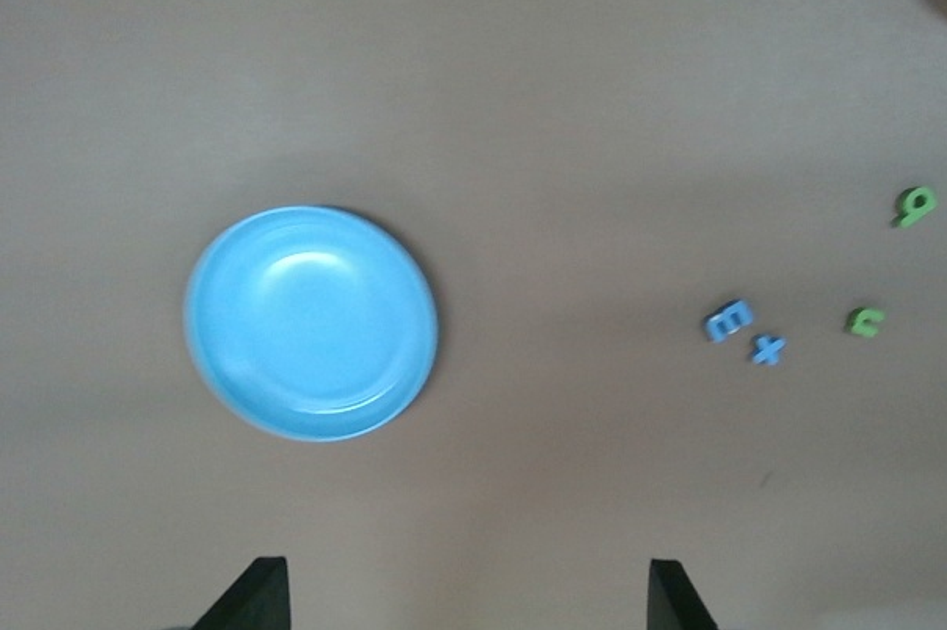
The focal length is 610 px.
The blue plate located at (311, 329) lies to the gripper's left.
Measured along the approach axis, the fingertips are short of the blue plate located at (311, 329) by thirty-six centimetres.
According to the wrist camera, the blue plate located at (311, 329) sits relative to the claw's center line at six centimetres up.
